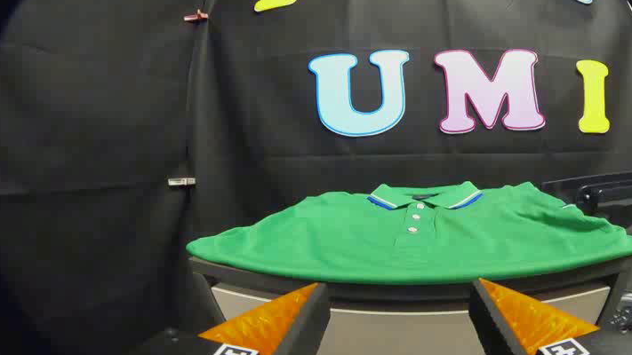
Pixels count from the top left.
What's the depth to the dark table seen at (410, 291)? around 19.0 centimetres
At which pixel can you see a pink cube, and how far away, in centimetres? I can't find the pink cube in this picture.
